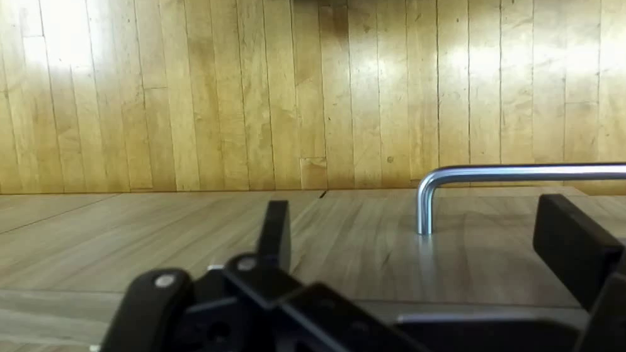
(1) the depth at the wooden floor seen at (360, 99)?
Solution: About 939 mm
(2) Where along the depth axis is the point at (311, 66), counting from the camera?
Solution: About 950 mm
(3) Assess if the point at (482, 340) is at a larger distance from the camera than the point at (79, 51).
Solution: No
